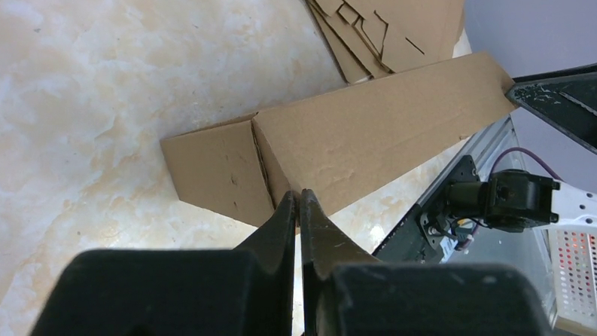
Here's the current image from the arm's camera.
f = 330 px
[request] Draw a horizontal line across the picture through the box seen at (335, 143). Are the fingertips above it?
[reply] No.
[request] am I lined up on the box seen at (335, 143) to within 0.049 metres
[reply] Yes.
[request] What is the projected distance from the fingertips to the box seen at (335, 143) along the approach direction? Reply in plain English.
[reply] Roughly 0.039 metres.
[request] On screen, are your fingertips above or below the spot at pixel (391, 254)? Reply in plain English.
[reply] The fingertips appear above the spot at pixel (391, 254) in the shot.
